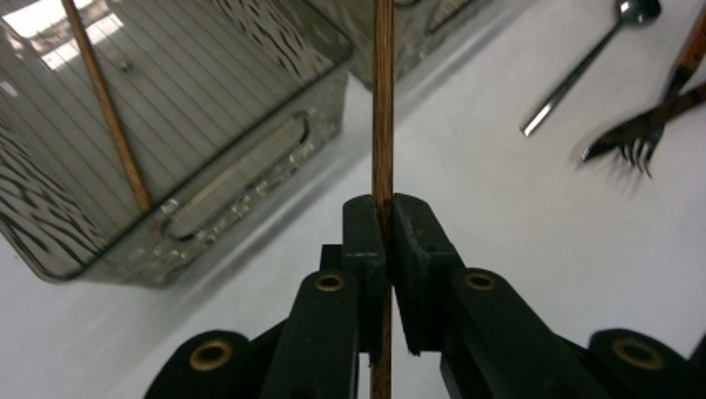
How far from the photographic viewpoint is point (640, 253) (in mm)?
224

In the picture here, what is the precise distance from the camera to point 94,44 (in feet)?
0.791

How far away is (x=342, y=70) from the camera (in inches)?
6.58

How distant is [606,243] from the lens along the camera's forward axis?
0.225m

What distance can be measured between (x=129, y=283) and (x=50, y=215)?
0.050 m

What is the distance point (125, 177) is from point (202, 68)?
0.086m

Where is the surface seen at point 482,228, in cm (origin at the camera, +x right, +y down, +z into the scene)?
(8.0, 1.8, 22.3)

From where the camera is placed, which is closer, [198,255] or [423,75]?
[198,255]

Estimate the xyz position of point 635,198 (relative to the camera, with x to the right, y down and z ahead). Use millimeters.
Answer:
(185, -1, 235)

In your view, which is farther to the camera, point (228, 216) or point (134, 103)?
point (134, 103)

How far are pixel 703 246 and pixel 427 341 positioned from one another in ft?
0.845

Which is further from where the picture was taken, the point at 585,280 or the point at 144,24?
the point at 144,24

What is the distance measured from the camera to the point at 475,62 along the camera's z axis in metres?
0.260

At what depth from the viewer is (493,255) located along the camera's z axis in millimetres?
218

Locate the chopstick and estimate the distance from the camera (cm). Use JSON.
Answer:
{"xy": [382, 100], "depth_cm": 8.5}

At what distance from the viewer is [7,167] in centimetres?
17.6

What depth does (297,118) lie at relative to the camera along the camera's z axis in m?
0.171

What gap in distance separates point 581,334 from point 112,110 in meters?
0.314
